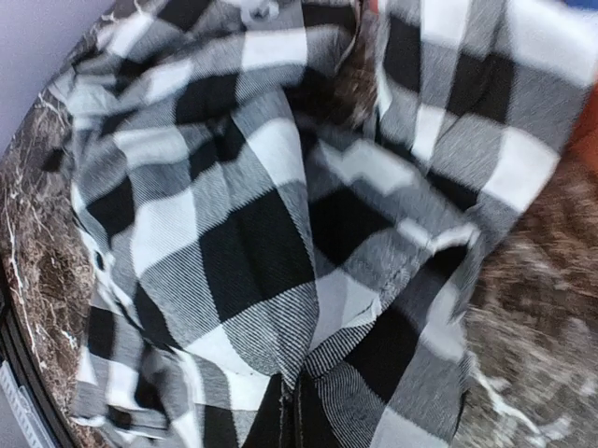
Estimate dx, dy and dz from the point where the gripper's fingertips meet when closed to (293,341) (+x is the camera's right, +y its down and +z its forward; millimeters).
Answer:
(1, -16, 1)

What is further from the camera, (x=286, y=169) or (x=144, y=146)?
(x=144, y=146)

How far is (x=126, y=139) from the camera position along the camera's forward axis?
0.586ft

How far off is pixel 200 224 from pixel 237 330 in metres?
0.05

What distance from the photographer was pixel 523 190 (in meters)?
0.14

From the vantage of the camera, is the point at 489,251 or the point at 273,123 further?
the point at 489,251

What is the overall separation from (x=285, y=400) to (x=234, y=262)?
5.2cm

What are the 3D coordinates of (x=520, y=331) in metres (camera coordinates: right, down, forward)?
(0.141, 0.066, 0.154)

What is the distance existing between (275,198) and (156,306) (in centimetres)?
6.9

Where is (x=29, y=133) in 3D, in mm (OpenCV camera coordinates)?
(-394, -137, 359)

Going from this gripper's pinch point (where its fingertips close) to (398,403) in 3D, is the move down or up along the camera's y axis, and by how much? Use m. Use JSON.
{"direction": "down", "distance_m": 0.022}

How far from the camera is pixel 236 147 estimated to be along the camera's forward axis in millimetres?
146

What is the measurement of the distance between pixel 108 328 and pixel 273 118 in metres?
0.19

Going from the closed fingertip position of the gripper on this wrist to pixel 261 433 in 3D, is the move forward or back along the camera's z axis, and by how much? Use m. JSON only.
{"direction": "back", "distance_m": 0.032}

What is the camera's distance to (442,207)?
0.15 meters

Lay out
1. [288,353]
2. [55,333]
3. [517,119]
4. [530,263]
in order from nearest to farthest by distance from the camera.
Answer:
[288,353] → [517,119] → [530,263] → [55,333]

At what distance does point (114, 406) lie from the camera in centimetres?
18.7

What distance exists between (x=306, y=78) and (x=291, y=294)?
12.9cm

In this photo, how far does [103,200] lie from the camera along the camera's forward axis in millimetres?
173

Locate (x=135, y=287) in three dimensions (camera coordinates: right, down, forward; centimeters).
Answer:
(-7.3, 3.0, 13.7)

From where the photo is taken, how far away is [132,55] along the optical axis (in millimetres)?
202

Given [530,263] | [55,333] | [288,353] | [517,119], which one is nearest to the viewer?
[288,353]

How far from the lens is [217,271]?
0.12m

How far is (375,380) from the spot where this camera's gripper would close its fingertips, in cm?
4.1

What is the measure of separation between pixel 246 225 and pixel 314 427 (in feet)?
0.25

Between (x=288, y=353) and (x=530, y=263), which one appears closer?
(x=288, y=353)

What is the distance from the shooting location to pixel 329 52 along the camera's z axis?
0.18 metres
